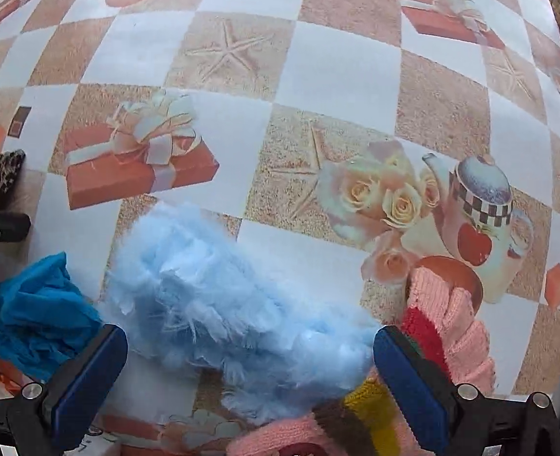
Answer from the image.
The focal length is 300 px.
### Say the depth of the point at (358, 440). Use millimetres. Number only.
109

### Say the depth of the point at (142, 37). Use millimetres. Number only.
154

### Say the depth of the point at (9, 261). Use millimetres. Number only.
141

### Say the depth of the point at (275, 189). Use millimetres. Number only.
146

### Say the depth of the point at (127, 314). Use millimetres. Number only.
113

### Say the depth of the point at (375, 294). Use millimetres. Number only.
142

